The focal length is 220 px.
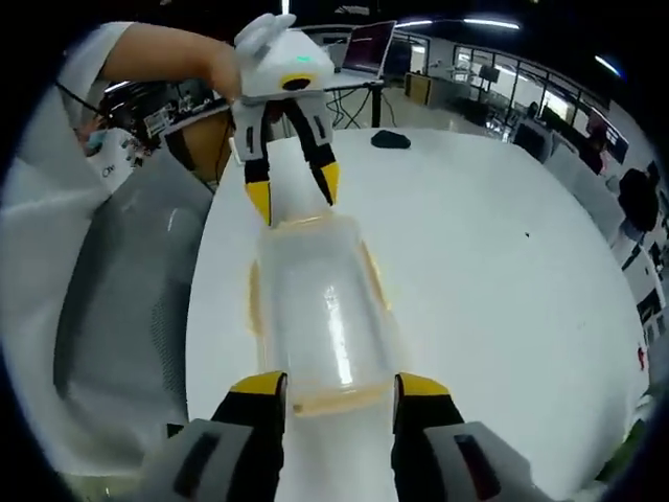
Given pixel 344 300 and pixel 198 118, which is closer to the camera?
pixel 344 300

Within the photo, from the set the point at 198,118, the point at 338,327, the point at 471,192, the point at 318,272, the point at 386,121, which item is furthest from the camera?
the point at 386,121

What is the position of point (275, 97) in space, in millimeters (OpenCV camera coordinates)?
(-58, -161, 159)

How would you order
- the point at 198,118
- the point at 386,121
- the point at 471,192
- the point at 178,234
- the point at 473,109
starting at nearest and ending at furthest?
1. the point at 178,234
2. the point at 471,192
3. the point at 198,118
4. the point at 386,121
5. the point at 473,109

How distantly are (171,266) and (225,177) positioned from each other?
0.884 feet

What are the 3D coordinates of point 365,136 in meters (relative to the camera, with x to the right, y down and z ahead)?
(0.083, -0.366, 0.537)

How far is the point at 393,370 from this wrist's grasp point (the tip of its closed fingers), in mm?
107

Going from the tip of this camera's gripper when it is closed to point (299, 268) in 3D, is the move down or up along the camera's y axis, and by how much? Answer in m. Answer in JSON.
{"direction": "up", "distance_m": 0.053}

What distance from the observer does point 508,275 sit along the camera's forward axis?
0.863 feet

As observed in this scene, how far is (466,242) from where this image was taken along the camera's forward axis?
303 millimetres

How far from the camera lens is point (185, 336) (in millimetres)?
233

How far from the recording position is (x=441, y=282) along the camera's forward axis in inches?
10.40

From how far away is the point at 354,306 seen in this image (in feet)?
0.824

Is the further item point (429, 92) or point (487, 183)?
point (429, 92)

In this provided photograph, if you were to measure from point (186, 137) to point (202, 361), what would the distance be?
199.9 centimetres

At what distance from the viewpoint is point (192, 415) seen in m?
0.170

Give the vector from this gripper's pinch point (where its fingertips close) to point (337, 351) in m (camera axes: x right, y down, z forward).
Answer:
(-0.010, 0.035, 0.094)

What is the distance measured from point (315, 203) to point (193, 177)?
27.7 centimetres

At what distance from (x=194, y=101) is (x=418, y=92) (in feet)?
14.610

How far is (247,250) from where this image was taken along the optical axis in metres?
0.308

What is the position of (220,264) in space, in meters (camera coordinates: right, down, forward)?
(-0.172, -0.004, 0.296)

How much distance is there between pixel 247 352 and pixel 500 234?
1.423 feet

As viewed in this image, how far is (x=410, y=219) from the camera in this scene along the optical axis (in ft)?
1.091

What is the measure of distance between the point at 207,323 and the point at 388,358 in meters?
0.222

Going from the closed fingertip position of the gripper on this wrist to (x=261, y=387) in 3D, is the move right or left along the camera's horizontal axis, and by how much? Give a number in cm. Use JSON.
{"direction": "left", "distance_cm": 4.4}

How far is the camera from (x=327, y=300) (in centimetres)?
25.7

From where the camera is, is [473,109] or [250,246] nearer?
[250,246]
